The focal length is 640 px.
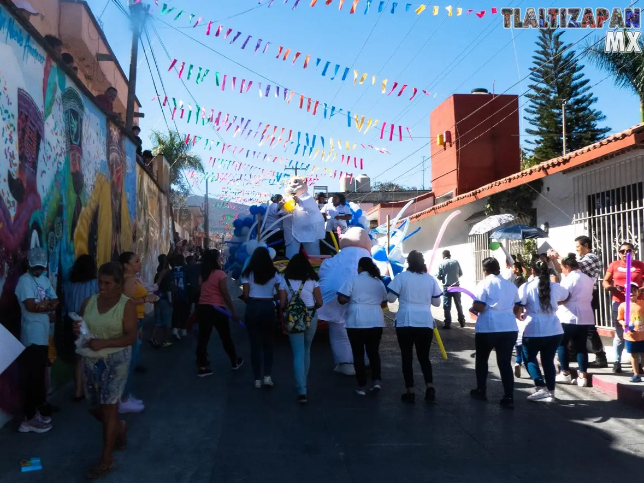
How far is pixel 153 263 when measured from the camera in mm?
17223

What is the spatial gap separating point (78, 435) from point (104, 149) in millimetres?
5422

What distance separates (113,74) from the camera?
68.4ft

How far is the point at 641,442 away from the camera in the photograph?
5650 millimetres

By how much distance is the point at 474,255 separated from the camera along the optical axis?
17500 millimetres

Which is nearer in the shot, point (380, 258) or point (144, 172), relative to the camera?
point (380, 258)

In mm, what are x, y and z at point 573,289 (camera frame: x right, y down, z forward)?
(2986, 575, 7552)

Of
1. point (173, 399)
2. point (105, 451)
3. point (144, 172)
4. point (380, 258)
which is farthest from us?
point (144, 172)

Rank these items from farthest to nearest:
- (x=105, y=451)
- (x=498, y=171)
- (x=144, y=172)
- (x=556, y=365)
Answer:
(x=498, y=171), (x=144, y=172), (x=556, y=365), (x=105, y=451)

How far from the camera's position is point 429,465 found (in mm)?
4951

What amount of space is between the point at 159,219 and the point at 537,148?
26.0 meters

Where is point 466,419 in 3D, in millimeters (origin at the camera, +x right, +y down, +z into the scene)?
(1444, 1780, 6345)

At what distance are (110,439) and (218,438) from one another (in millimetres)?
1112

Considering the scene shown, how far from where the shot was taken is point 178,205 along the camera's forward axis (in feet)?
105

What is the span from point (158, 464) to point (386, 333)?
880 centimetres

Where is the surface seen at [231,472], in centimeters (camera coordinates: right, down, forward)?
(-67, 173, 474)

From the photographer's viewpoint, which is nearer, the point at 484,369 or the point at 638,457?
the point at 638,457

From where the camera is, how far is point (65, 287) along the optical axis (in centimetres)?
732

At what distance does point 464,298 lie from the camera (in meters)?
18.0

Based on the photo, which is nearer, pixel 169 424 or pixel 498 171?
pixel 169 424

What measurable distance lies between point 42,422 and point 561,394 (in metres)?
5.63

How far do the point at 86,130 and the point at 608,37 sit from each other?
8419 millimetres

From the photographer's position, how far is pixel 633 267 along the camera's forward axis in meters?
7.90
